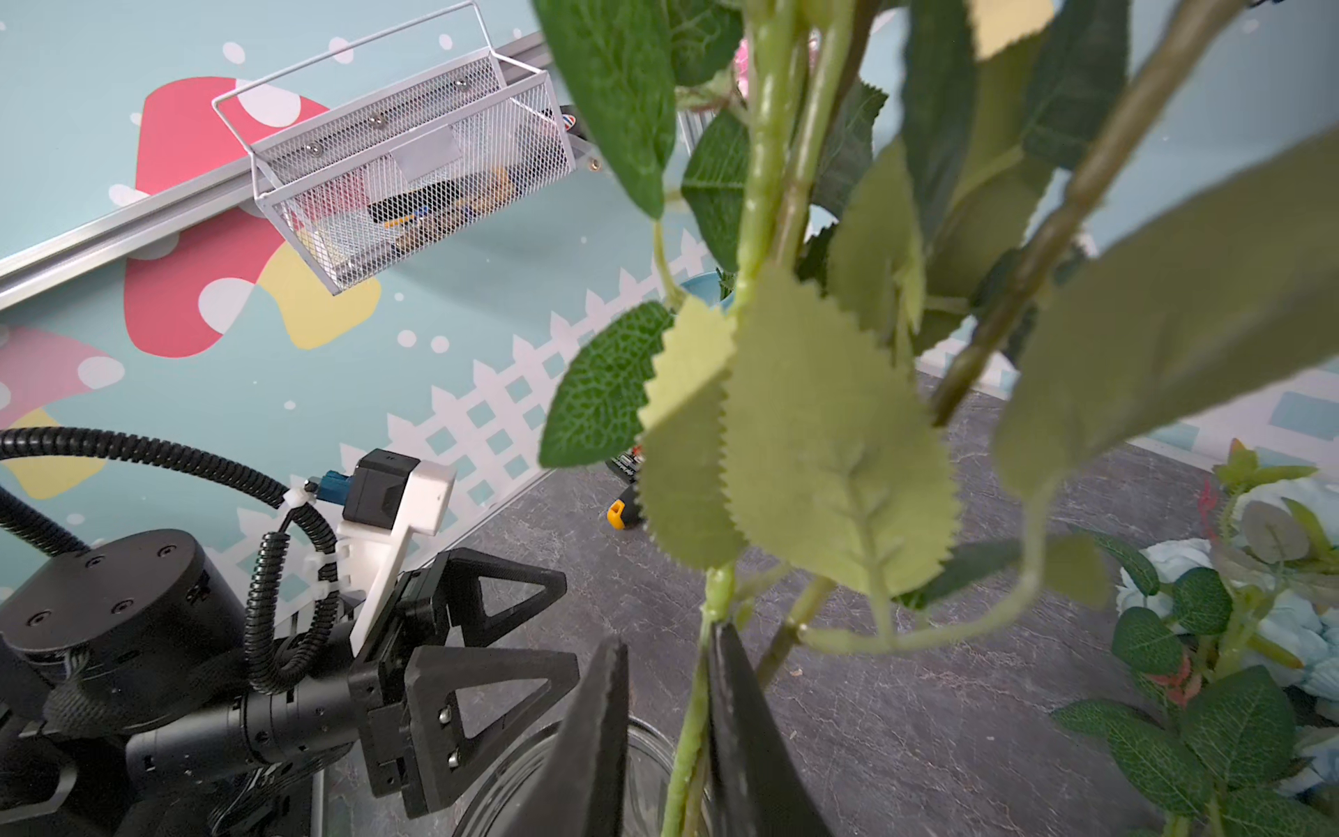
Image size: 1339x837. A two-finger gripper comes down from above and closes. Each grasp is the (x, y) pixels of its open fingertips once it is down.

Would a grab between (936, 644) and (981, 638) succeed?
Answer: No

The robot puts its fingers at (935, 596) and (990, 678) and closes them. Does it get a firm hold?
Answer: Yes

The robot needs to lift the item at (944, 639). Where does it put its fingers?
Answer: [[942, 610], [971, 665]]

